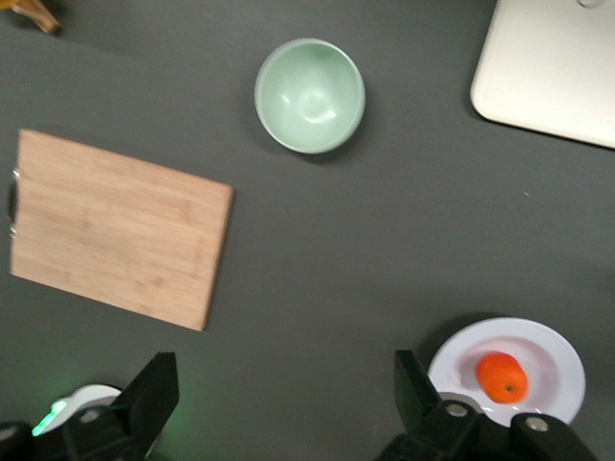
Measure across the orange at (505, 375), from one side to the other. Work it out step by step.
Actual span ≈ 6.2 cm
Edge pixels: (483, 390), (520, 366)
Span in the image = √((520 − 483)² + (390 − 366)²) = 44 px
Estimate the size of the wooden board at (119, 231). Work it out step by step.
Actual span ≈ 33.1 cm
Edge pixels: (18, 203), (218, 259)
Span in the image = √((218 − 18)² + (259 − 203)²) = 208 px
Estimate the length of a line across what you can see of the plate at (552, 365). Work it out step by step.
Actual span ≈ 21.9 cm
Edge pixels: (451, 337), (580, 405)
Span in the image = √((580 − 451)² + (405 − 337)²) = 146 px
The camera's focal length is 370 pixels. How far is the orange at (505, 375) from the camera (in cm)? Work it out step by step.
Depth = focal length × actual span ÷ span in the image = 370 × 6.2 ÷ 44 = 52.1 cm
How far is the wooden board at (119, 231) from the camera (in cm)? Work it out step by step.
Depth = focal length × actual span ÷ span in the image = 370 × 33.1 ÷ 208 = 58.9 cm
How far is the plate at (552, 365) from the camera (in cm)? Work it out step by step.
Depth = focal length × actual span ÷ span in the image = 370 × 21.9 ÷ 146 = 55.5 cm
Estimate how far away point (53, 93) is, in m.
0.553
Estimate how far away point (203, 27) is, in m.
0.513
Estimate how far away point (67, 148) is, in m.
0.555
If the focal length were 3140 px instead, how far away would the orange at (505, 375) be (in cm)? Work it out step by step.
Depth = focal length × actual span ÷ span in the image = 3140 × 6.2 ÷ 44 = 442.5 cm
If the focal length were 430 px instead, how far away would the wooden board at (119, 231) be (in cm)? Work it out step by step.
Depth = focal length × actual span ÷ span in the image = 430 × 33.1 ÷ 208 = 68.4 cm
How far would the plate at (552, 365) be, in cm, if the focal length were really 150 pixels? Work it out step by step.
Depth = focal length × actual span ÷ span in the image = 150 × 21.9 ÷ 146 = 22.5 cm
